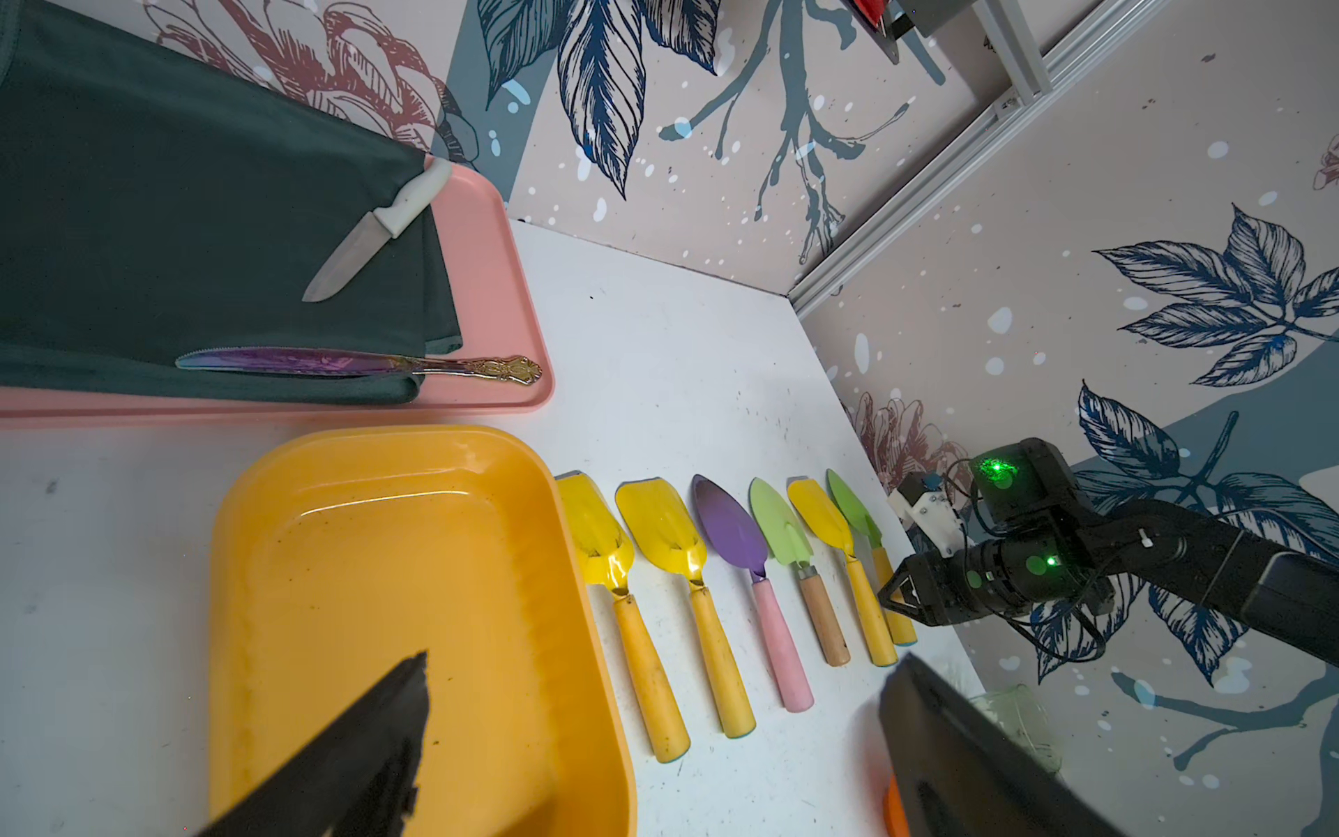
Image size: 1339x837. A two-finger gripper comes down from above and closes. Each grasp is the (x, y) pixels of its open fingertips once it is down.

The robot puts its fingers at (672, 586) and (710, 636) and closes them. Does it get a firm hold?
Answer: No

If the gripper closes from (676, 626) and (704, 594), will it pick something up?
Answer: Yes

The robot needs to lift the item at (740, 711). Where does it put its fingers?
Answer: [[664, 623], [719, 610]]

